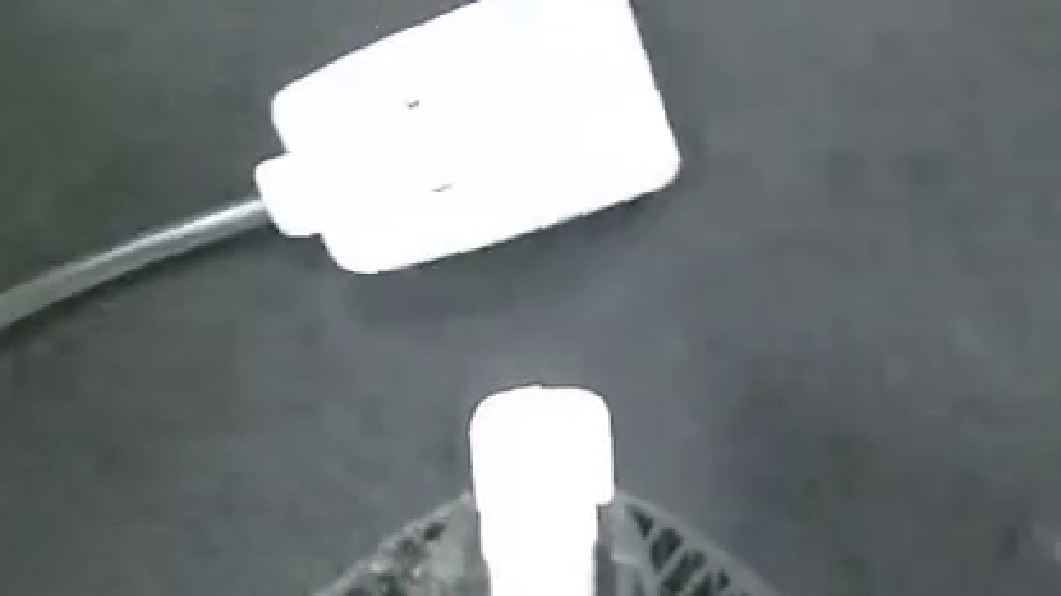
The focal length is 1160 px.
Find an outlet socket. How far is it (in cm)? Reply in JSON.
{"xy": [476, 121], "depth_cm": 16.6}
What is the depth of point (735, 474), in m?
0.193
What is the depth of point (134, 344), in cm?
18.5
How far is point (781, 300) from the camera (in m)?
0.189
